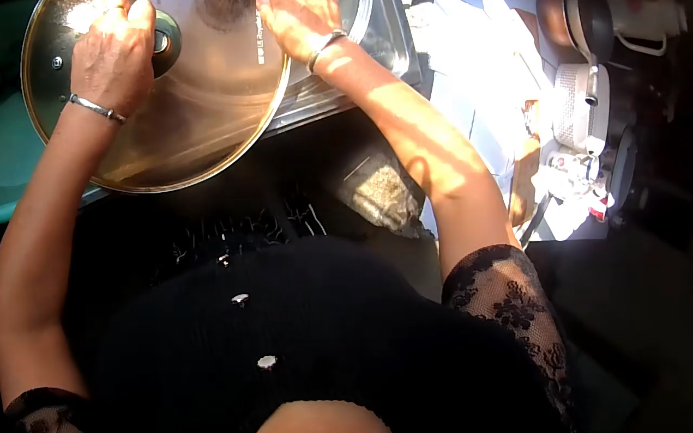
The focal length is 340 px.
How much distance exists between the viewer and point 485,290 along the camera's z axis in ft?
0.73

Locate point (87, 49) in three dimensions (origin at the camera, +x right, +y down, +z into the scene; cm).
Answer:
(-20.2, -13.5, 18.3)

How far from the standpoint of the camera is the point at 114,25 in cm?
18.8

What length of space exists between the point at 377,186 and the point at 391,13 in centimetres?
34.0

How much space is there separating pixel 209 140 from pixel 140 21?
0.16m

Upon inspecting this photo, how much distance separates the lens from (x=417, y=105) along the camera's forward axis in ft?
1.03

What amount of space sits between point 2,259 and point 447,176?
1.307 feet

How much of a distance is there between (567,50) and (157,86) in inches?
33.45

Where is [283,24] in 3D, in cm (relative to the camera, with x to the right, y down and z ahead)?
(-5.5, -19.1, 28.9)

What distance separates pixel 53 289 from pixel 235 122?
263mm

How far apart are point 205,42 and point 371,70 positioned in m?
0.29

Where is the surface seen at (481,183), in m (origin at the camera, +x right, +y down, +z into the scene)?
(0.127, -0.028, 0.294)

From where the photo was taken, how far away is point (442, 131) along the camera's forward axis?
30.9 cm

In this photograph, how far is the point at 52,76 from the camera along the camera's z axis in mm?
243

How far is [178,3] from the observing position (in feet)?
1.24

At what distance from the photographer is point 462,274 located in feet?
0.82

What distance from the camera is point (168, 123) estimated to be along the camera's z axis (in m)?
0.33

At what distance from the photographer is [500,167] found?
68.1 centimetres
